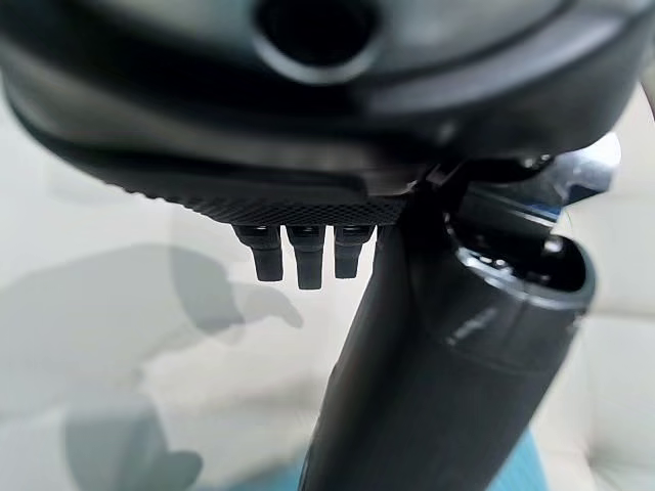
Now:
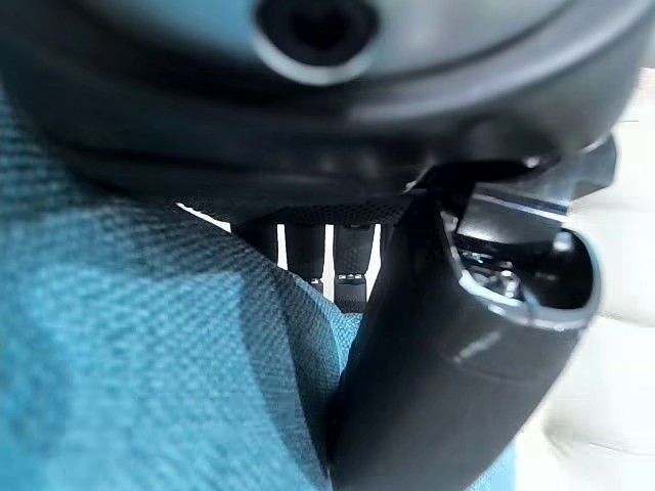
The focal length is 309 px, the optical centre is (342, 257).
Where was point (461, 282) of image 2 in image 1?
moved
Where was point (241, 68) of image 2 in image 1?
on the gripper
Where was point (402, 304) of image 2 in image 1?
on the gripper
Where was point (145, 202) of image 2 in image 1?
moved
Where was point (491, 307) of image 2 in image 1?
moved
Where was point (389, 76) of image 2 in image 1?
moved
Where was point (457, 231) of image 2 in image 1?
moved
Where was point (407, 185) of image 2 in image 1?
on the gripper
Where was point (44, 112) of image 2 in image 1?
moved
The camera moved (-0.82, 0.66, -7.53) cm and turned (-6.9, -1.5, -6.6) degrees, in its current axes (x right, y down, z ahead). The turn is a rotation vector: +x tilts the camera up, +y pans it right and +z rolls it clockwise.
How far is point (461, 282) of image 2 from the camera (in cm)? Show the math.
Same point in image 1: it moved, so can't triangulate
Estimated depth ≈ 5.7 cm
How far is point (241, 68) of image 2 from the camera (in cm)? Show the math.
Same point in image 1: it moves with the camera, so can't triangulate
Estimated depth ≈ 4.4 cm
